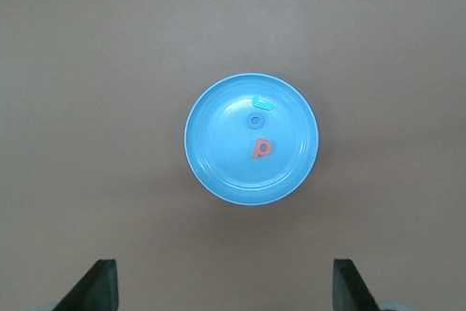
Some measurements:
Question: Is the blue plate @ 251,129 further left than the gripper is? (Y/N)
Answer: N

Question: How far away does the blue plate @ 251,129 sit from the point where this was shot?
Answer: 55.8 cm

